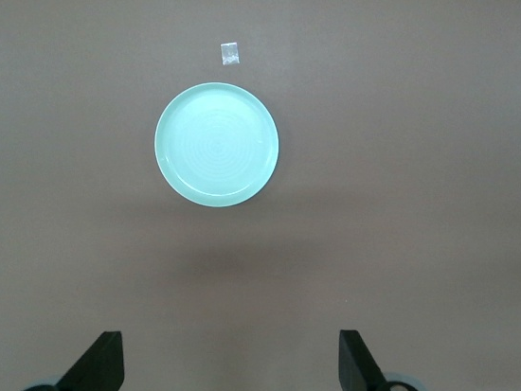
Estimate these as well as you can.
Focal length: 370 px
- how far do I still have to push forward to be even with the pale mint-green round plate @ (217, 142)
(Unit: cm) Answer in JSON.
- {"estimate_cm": 41.1}
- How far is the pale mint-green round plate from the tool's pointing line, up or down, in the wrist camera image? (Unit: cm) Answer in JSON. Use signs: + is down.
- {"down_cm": -11.6}
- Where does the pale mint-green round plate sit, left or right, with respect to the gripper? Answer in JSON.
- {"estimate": "left"}
